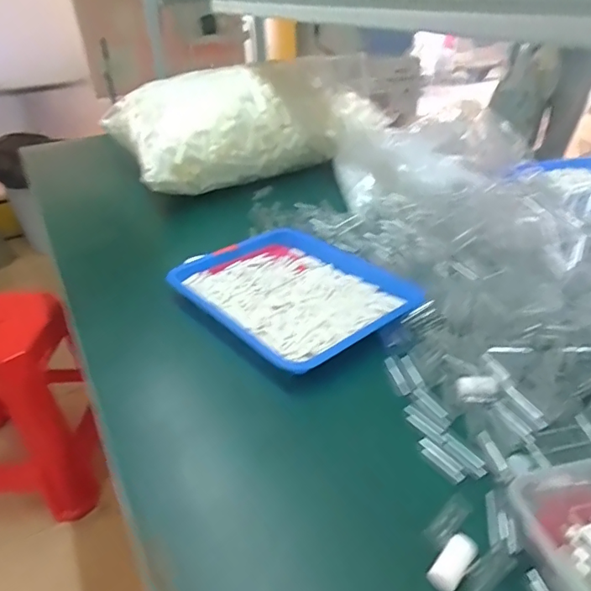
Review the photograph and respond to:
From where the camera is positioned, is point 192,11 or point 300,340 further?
point 192,11

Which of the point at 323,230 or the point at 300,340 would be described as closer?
the point at 300,340

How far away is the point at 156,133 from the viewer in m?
1.061

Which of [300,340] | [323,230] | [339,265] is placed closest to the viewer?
[300,340]

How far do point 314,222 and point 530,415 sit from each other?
1.795 ft

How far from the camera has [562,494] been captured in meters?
0.406

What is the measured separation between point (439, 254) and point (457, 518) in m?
0.459

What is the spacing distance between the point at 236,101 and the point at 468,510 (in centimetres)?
97.6

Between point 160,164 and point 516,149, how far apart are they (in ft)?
2.539

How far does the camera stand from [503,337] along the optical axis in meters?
0.632

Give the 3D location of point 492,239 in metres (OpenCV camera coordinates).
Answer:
(0.306, -0.087, 0.778)

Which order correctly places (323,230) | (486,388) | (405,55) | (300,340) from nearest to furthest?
(486,388)
(300,340)
(323,230)
(405,55)

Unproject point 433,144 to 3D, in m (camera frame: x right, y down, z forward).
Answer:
(0.311, -0.339, 1.125)

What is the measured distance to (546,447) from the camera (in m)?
0.506

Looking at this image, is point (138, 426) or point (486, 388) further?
point (138, 426)

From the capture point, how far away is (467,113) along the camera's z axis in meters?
1.157

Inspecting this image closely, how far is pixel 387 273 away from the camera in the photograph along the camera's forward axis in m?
0.810

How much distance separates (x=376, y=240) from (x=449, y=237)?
4.92 inches

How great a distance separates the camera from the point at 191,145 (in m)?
1.043

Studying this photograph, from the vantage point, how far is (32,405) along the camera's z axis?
3.838ft

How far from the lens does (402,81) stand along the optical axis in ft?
8.543

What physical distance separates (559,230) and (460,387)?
0.339 m

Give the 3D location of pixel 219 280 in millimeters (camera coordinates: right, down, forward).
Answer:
(-122, -24, 803)
